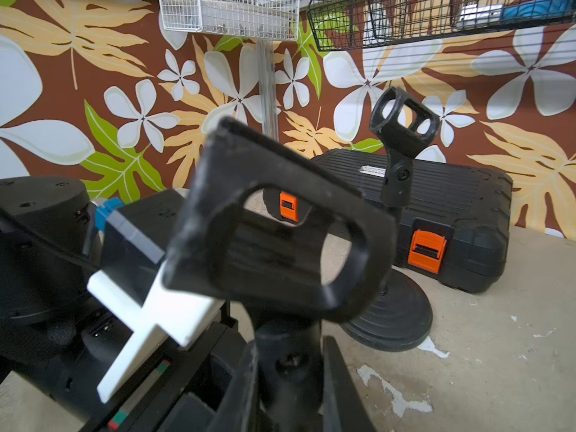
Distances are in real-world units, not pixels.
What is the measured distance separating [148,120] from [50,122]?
0.547ft

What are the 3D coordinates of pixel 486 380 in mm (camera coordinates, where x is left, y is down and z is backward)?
(-177, 137, -218)

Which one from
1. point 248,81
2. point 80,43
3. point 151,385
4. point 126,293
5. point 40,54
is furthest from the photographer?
point 248,81

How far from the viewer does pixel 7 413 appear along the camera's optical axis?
0.212 m

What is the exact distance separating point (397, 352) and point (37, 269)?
0.933 feet

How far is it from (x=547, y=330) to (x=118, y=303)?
0.382 meters

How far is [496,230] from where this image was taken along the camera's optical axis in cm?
27.7

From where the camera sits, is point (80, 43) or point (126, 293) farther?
point (80, 43)

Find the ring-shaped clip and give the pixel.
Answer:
[277,243]

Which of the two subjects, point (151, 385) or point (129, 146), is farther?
point (129, 146)

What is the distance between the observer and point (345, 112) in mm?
619

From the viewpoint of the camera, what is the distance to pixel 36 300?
0.398 feet

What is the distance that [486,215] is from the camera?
30.4cm

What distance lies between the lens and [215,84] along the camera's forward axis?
636 mm

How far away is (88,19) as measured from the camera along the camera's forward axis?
16.94 inches

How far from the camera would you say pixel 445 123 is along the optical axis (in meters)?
0.484

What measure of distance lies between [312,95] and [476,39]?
1.182 feet

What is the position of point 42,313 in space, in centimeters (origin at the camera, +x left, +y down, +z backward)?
(12.8, 4.7, -12.4)
